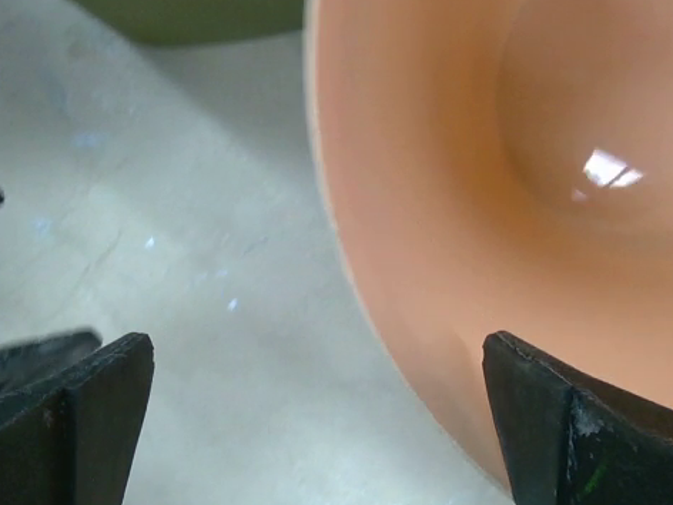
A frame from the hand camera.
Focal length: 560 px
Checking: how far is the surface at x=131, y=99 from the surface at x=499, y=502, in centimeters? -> Approximately 35.6 centimeters.
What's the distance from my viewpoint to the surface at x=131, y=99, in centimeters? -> 38.4 centimeters, roughly.
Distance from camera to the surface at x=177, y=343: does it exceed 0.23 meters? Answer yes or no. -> Yes.
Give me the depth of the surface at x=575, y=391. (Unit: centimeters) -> Approximately 9.9 centimeters.
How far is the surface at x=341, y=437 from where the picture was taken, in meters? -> It's roughly 0.353 meters from the lens.
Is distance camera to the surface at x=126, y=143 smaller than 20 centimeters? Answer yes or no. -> No.
